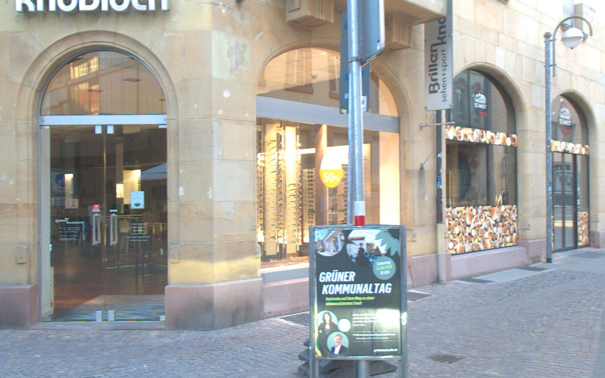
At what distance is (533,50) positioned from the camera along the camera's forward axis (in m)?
12.2

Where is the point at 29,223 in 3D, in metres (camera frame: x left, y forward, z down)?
(3.03, 6.51, 0.36)

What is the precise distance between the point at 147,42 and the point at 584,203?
12717 millimetres

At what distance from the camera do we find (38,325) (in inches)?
258

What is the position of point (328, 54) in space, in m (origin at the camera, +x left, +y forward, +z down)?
(-0.39, 8.68, -1.91)

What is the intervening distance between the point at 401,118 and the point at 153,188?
1411cm

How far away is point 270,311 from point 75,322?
2.20m

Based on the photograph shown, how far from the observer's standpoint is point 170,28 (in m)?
6.48

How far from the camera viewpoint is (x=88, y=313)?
23.7ft

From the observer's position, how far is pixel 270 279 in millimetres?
7256

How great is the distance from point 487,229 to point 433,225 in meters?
2.29

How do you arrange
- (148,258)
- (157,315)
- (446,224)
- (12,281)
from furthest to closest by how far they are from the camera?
(148,258)
(446,224)
(157,315)
(12,281)

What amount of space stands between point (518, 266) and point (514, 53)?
405 centimetres

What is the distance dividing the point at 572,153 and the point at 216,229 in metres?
11.5

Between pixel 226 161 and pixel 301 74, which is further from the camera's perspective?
pixel 301 74

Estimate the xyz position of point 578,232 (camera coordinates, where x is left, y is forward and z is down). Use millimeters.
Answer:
(-6897, 14529, 1042)

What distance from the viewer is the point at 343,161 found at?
29.5 feet

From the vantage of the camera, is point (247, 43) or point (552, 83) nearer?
point (247, 43)

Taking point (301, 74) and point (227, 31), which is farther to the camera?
point (301, 74)

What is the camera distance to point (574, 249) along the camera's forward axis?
46.4ft

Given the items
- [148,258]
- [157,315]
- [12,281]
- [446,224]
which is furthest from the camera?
[148,258]

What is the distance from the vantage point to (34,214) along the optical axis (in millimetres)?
6552

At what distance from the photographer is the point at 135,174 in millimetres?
19800
